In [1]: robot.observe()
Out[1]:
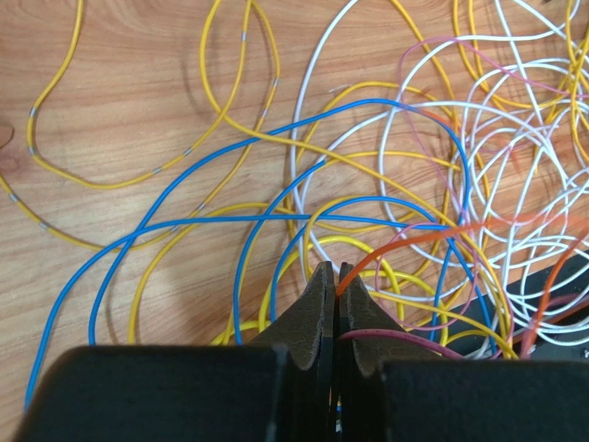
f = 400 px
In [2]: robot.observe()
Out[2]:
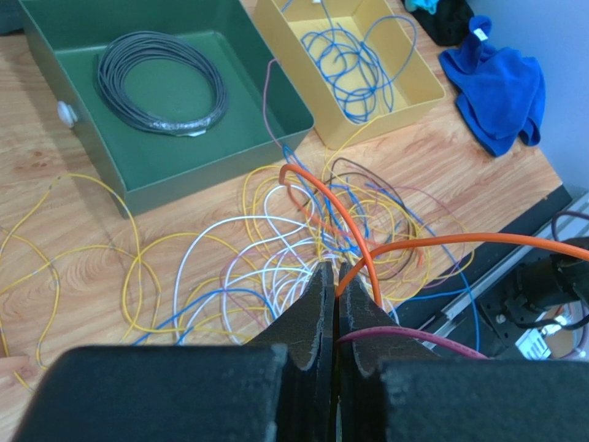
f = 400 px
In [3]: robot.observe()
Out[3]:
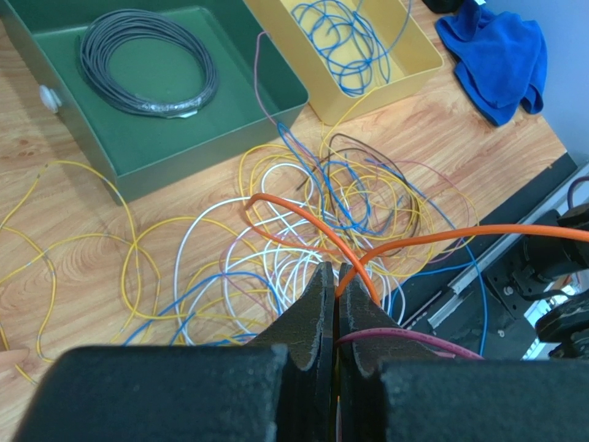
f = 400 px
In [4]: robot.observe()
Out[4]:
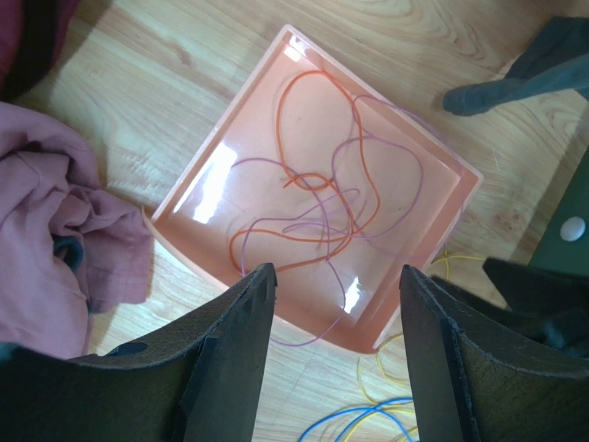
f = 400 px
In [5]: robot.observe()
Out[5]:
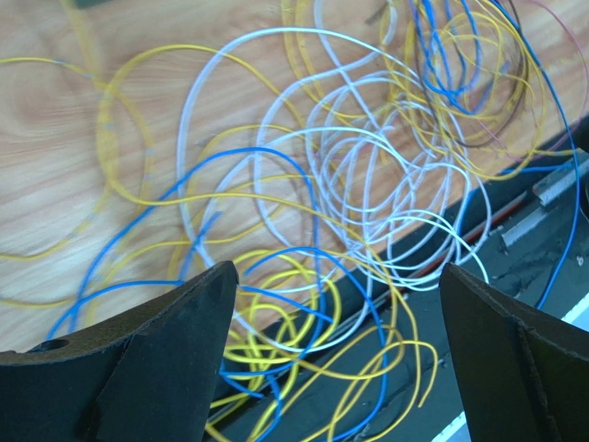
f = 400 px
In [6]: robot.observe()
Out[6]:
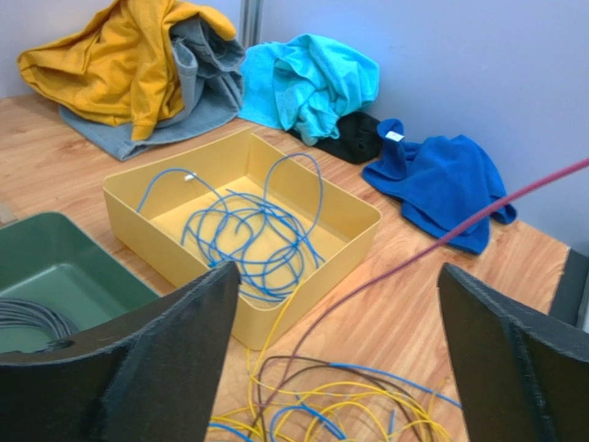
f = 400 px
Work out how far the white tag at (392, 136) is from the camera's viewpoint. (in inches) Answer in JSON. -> {"result_in": 22.0}
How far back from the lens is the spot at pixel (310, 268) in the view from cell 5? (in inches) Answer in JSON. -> {"result_in": 10.2}
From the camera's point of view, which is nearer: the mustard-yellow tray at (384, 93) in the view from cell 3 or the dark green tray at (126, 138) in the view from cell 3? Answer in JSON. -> {"result": "dark green tray"}
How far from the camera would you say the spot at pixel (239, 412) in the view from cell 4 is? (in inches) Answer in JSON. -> {"result_in": 3.9}
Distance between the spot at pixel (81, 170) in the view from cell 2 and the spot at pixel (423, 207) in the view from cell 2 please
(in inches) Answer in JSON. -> {"result_in": 14.8}
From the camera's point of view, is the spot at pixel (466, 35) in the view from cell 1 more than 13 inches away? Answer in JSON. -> {"result": false}
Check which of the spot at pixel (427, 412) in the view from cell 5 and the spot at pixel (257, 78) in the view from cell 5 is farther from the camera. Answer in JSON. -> {"result": "spot at pixel (427, 412) in the view from cell 5"}
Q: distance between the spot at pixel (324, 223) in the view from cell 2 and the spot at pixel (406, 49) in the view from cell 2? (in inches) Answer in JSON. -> {"result_in": 11.3}
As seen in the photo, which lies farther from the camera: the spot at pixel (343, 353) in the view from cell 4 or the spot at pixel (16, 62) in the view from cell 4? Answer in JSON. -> {"result": "spot at pixel (343, 353) in the view from cell 4"}
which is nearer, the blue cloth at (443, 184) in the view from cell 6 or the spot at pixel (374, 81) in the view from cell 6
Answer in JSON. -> {"result": "blue cloth at (443, 184) in the view from cell 6"}
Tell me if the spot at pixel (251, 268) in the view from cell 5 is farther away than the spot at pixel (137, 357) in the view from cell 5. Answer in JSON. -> {"result": true}
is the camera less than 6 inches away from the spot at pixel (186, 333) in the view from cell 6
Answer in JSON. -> {"result": true}
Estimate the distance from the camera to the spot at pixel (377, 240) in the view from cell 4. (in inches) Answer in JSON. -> {"result_in": 12.7}
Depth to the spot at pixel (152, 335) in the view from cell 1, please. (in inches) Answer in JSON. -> {"result_in": 6.4}
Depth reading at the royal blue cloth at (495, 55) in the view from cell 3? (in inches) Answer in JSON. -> {"result_in": 22.5}
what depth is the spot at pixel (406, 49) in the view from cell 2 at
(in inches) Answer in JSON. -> {"result_in": 21.0}
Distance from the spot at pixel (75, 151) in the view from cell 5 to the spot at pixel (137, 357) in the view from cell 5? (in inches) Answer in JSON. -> {"result_in": 6.6}
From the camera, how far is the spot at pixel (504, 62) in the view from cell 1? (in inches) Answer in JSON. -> {"result_in": 7.7}
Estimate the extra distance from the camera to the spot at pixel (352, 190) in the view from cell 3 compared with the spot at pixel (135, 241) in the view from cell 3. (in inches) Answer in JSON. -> {"result_in": 3.7}
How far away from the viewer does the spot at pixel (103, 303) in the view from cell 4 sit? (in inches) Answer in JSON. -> {"result_in": 11.7}
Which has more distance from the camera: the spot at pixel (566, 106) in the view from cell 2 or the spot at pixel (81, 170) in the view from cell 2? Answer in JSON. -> {"result": "spot at pixel (566, 106) in the view from cell 2"}
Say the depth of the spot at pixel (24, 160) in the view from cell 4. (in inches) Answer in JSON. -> {"result_in": 9.9}
